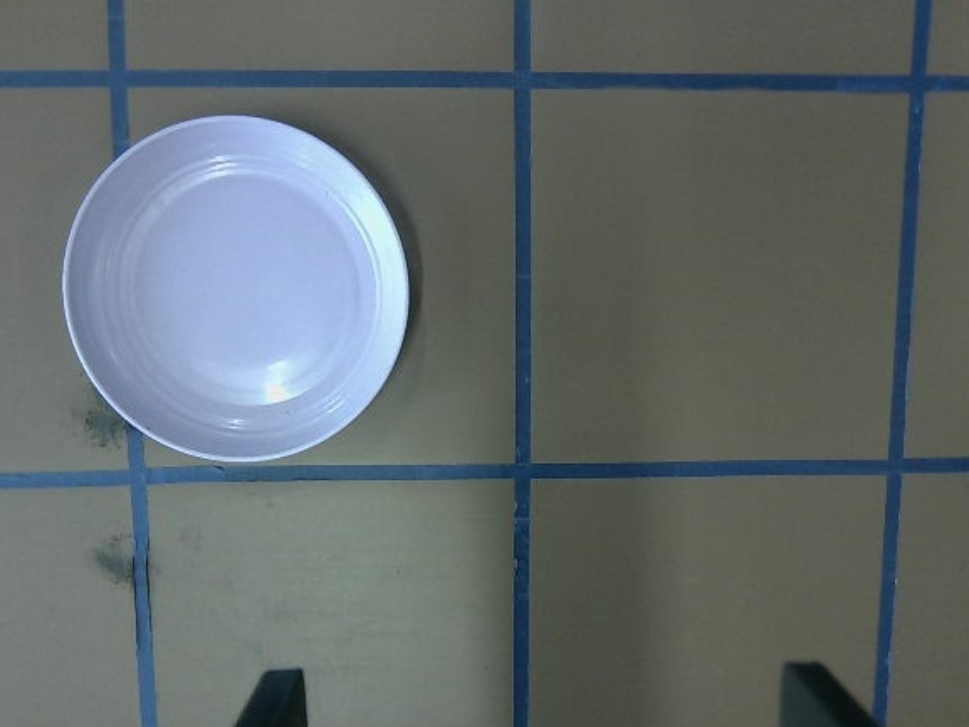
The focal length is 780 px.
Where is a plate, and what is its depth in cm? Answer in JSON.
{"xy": [234, 277], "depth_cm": 47.1}
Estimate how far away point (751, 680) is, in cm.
51.0
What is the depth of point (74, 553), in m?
0.49
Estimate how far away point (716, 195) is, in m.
0.48
